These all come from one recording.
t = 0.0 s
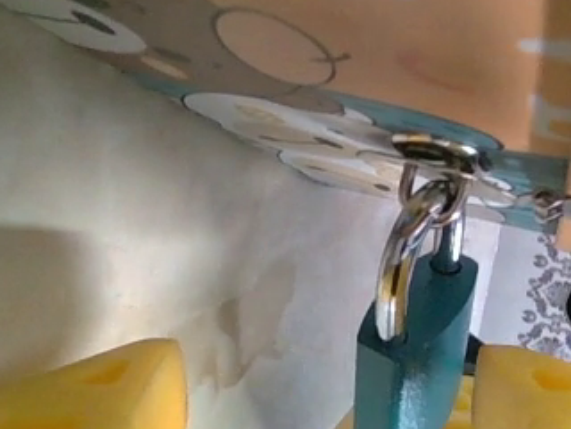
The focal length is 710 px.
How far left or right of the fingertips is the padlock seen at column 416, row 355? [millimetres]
12 mm to the right.
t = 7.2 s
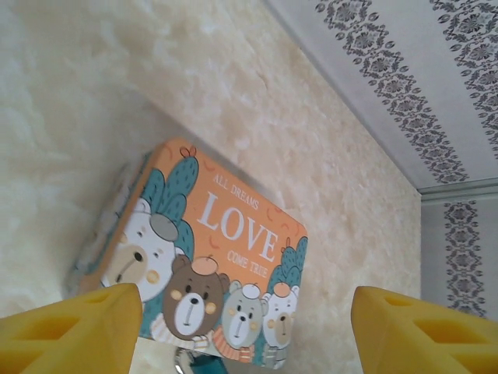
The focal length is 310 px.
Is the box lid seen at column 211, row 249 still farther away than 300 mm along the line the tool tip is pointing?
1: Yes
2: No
2: No
